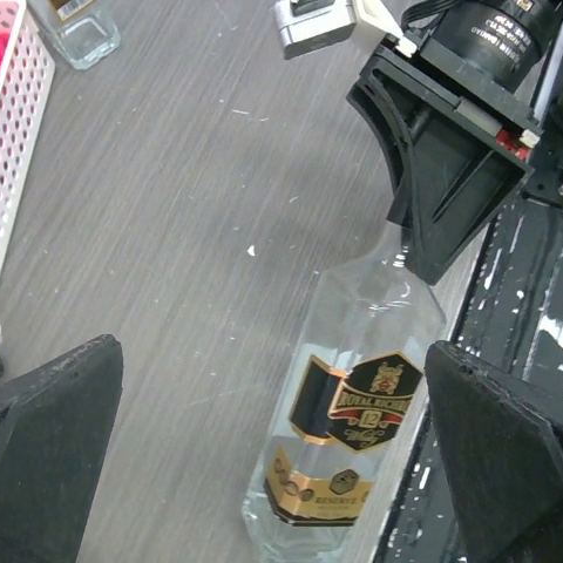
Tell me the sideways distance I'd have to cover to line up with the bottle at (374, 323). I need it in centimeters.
5.6 centimeters to the right.
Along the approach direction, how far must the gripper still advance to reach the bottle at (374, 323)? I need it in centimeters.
Approx. 8.4 centimeters.
